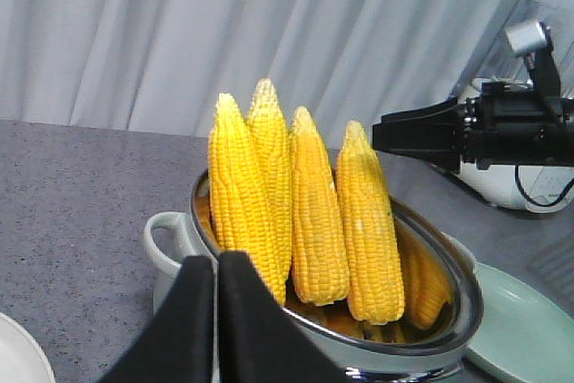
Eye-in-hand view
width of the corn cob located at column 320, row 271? 3.9 centimetres
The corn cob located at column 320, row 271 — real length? 15.3 centimetres
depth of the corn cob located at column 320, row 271 46.4 centimetres
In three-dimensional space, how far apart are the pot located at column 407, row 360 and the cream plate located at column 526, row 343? 35.5 centimetres
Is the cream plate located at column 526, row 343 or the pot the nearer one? the pot
